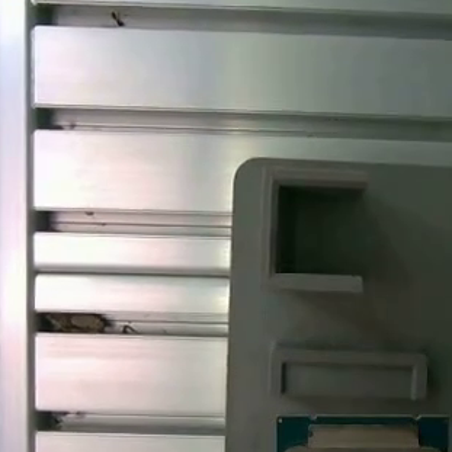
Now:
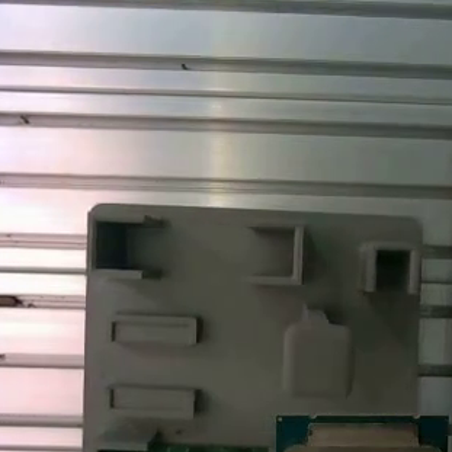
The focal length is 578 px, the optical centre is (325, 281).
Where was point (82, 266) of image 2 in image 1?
[219, 265]
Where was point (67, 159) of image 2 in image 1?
[191, 83]
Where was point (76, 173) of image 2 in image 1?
[206, 108]
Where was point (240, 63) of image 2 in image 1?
out of view
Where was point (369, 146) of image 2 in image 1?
out of view
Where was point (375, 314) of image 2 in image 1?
out of view
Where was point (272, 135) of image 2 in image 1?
out of view
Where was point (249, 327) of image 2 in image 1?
out of view
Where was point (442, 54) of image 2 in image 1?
out of view
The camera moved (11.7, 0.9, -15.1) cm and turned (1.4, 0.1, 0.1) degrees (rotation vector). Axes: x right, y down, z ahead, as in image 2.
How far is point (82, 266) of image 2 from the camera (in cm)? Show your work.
In image 1: (219, 265)
Lens distortion: small
Without the rotation = (219, 265) rotated by (-1.4, -0.1, -0.1) degrees = (218, 279)
Shift in x = 218 - 82 = 136 px
Pixels from centre = 218 - 325 = -107 px
Depth = (focal length * move right - pixels from centre * move ahead) / shift = (578 * 11.7 - (-107) * (-15.1)) / 136 = (6762.6 - 1615.7) / 136 = 5146.9 / 136 = 37.8 cm
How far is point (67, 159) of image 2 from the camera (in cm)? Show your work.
In image 1: (191, 83)
Lens distortion: small
Without the rotation = (191, 83) rotated by (-1.4, -0.1, -0.1) degrees = (191, 99)
Shift in x = 191 - 67 = 124 px
Pixels from centre = 191 - 325 = -134 px
Depth = (focal length * move right - pixels from centre * move ahead) / shift = (578 * 11.7 - (-134) * (-15.1)) / 124 = (6762.6 - 2023.4) / 124 = 4739.2 / 124 = 38.2 cm
